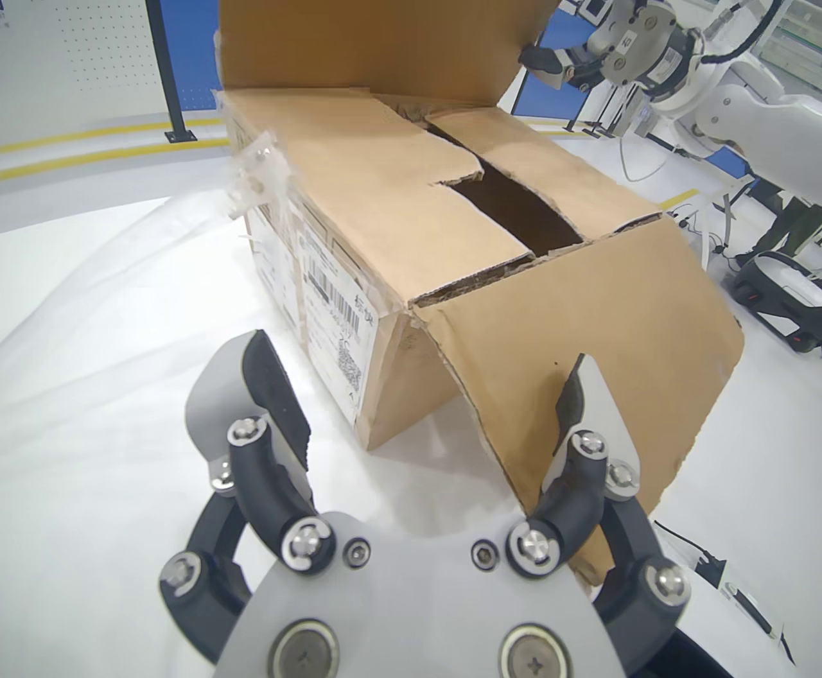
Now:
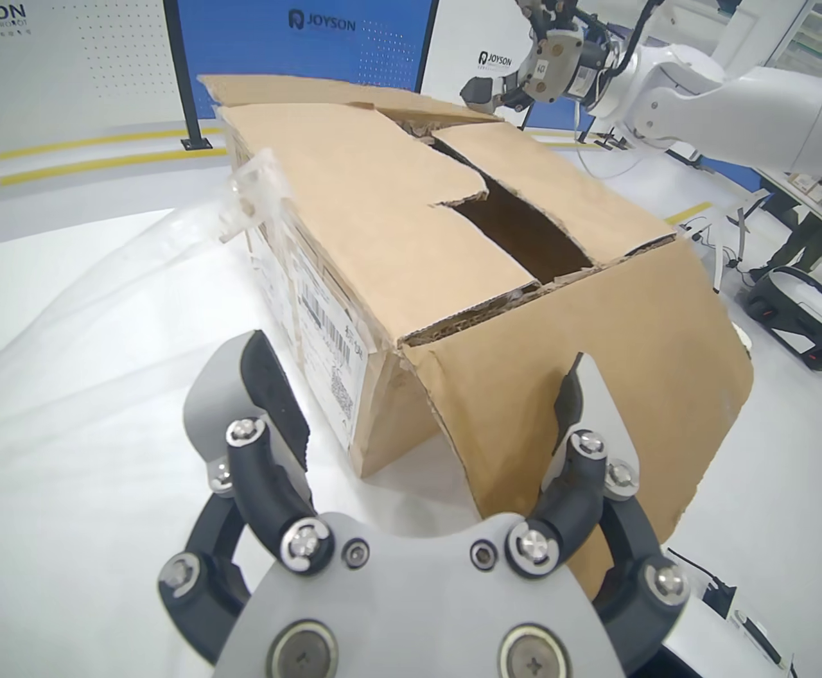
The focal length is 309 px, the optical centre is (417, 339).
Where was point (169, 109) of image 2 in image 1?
[152, 101]
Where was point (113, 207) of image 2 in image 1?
[98, 202]
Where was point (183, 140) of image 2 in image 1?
[167, 132]
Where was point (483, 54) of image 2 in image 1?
hidden
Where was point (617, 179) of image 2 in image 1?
[605, 167]
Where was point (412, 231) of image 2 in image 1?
[415, 207]
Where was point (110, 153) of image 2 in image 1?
[92, 147]
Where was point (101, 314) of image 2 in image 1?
[102, 301]
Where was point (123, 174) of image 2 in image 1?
[107, 168]
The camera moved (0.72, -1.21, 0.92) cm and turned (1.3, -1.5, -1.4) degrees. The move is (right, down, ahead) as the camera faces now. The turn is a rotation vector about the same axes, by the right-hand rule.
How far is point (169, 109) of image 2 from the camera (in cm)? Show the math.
Match in image 1: (152, 101)
Lens distortion: too large to triangulate
Depth by eye: about 149.5 cm
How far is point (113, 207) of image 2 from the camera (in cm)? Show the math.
Match in image 1: (98, 202)
Lens distortion: too large to triangulate
Depth by eye: about 120.4 cm
